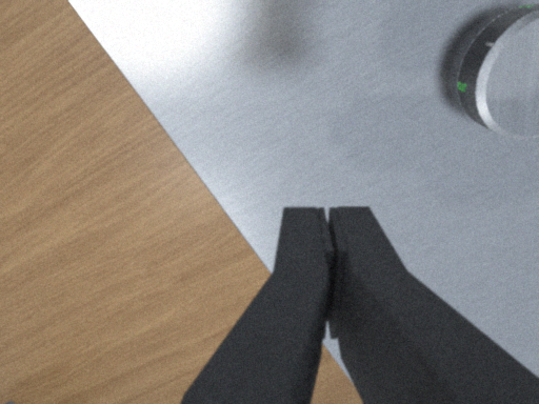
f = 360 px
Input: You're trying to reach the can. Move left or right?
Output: Right
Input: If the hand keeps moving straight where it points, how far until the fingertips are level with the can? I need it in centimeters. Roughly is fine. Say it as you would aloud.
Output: Eighteen centimetres
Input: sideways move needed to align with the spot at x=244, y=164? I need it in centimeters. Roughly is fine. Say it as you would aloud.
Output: Four centimetres left
